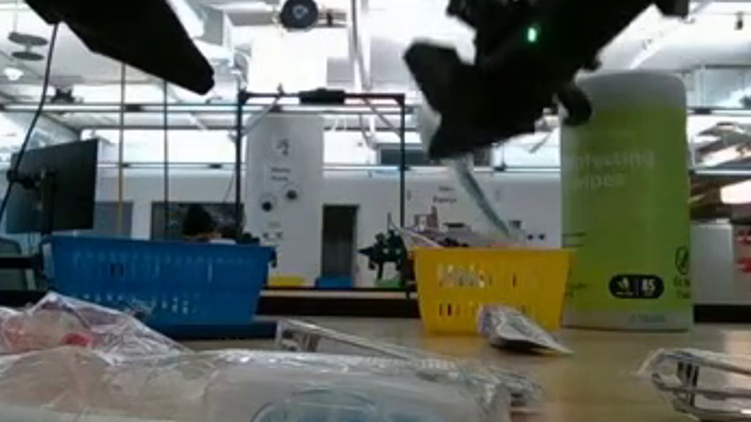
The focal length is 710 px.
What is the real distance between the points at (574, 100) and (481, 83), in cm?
11.4
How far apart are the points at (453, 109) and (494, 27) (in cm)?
8.5
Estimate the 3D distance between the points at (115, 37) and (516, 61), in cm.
26.9
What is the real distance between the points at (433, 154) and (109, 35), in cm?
29.5
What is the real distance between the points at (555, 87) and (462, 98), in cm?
8.4
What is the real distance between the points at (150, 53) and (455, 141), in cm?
26.2
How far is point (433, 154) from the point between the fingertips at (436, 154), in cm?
0.9
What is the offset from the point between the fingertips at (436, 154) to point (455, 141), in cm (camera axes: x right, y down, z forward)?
1.1, -0.7, -3.6
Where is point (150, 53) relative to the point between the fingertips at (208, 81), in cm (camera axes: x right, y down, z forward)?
-2.2, -0.8, -3.5
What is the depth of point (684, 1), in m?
0.437
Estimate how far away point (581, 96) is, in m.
0.554
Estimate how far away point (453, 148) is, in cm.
54.6
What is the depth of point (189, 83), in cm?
40.4
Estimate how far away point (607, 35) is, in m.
0.461
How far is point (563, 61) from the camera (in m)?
0.466
